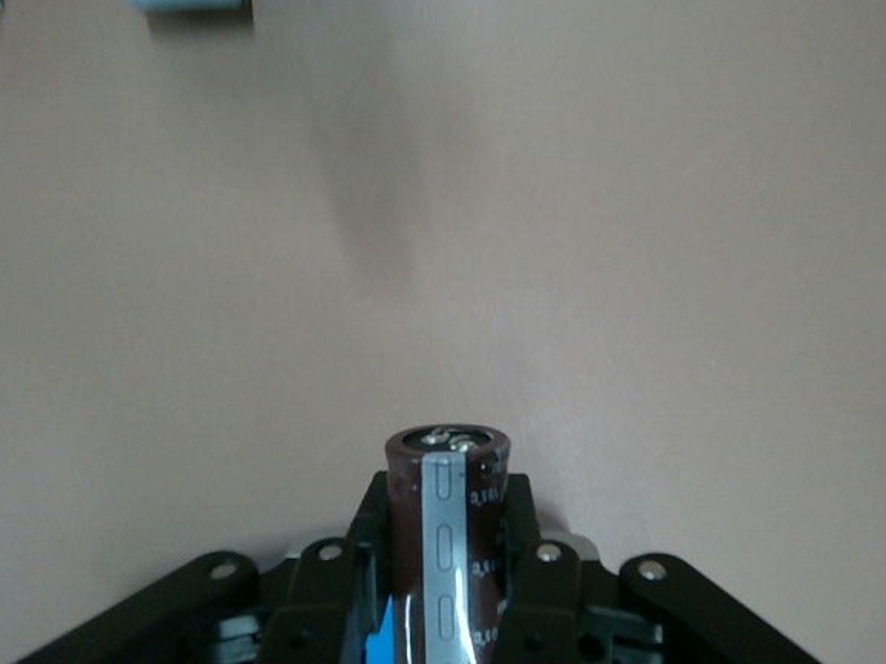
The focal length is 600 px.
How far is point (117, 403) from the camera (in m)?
0.305
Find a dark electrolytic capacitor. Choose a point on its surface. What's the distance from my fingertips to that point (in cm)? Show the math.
Where the fingertips would meet: at (451, 527), depth ≈ 16.4 cm
Dark electrolytic capacitor: at (447, 471), depth ≈ 12.5 cm
Ahead = object depth − fingertip depth = 12.5 − 16.4 = -3.9 cm
Right of the fingertips ≈ 0.2 cm
Down from the fingertips ≈ -2.7 cm
Straight-line distance = √(ahead² + right² + down²) = √((-3.9)² + 0.2² + (-2.7)²) = 4.7 cm
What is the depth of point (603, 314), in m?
0.314
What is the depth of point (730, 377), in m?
0.328
